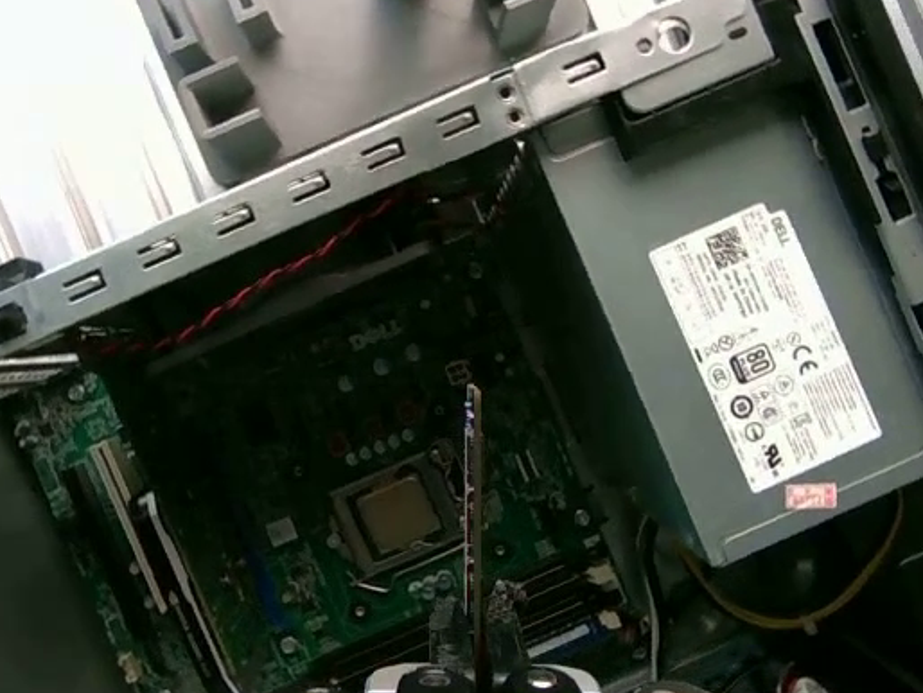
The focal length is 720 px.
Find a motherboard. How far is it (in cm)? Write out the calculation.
Pixel: (254, 487)
Endpoints: (100, 615), (565, 432)
Span in the image = sqrt((565 - 100)^2 + (615 - 432)^2) = 500 px
Real span ≈ 24.5 cm
Distance = focal length * real span / span in the image = 720 * 24.5 / 500 = 35.3 cm
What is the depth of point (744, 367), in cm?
20.8
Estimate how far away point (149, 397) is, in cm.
31.0
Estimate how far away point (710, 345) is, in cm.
20.8
